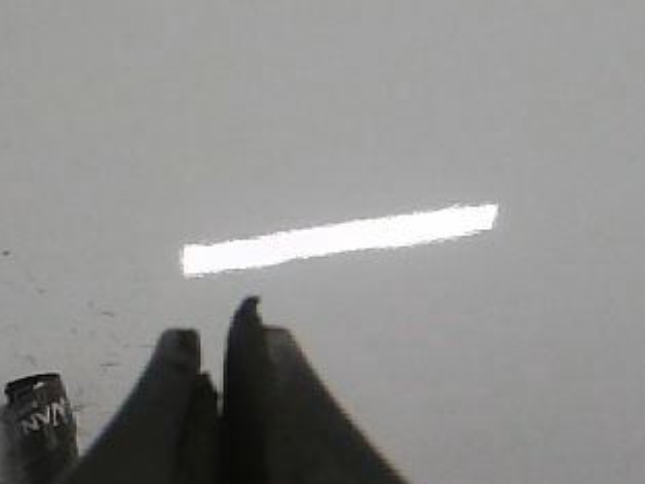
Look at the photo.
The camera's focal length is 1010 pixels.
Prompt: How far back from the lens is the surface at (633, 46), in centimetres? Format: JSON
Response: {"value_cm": 42}

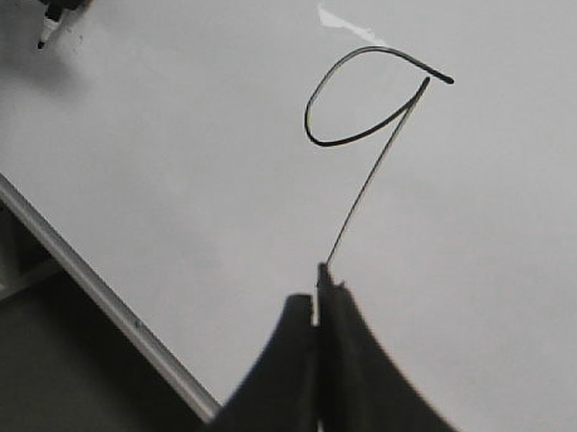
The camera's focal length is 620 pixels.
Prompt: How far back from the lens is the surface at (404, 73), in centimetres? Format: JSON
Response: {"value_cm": 40}

